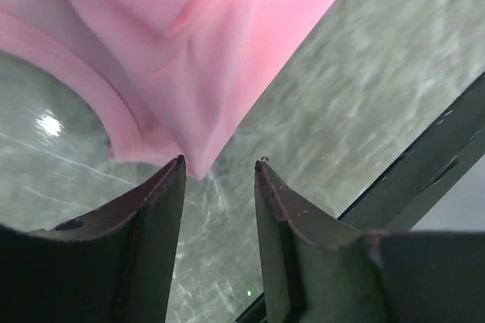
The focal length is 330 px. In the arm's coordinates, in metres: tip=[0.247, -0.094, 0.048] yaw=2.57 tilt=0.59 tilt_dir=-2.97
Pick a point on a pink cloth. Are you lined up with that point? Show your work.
Pink cloth: at (169, 23)
Spot straight below the gripper: (198, 139)
Gap right in the image ≈ -0.010 m
Gap up in the image ≈ 0.059 m
Image right, in the arm's axes = (cos(yaw), sin(yaw)) = (cos(2.57), sin(2.57)) = (-0.841, 0.541)
Image up, in the arm's axes = (-sin(yaw), cos(yaw)) = (-0.541, -0.841)
Move = gap right * image right + gap up * image up = -0.010 * (-0.841, 0.541) + 0.059 * (-0.541, -0.841) = (-0.024, -0.055) m
Target = tip + move = (0.247, -0.094) + (-0.024, -0.055) = (0.223, -0.149) m
Distance to move = sqrt((-0.024)^2 + (-0.055)^2) = 0.060 m
Lined up (within 0.02 m)? 0.060 >= 0.02, so no
